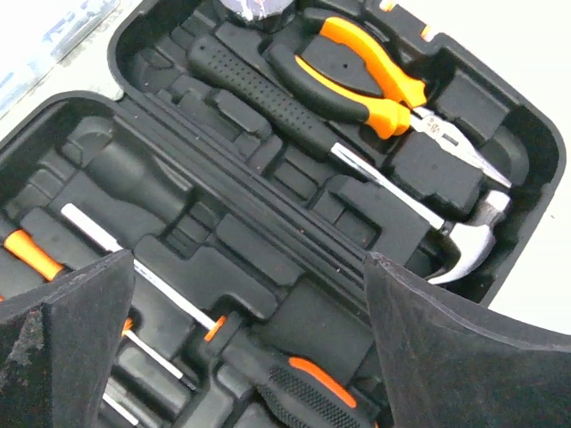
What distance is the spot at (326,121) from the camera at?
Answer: Along the camera's viewing axis, the spot at (326,121) is 24cm out.
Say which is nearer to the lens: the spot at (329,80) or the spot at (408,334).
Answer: Between the spot at (408,334) and the spot at (329,80), the nearer to the camera turns out to be the spot at (408,334).
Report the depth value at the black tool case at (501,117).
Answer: The range from the camera to the black tool case at (501,117) is 24cm.
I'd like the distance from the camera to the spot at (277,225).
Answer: The range from the camera to the spot at (277,225) is 20cm.
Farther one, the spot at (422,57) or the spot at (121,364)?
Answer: Of the spot at (422,57) and the spot at (121,364), the one sitting further away is the spot at (422,57).
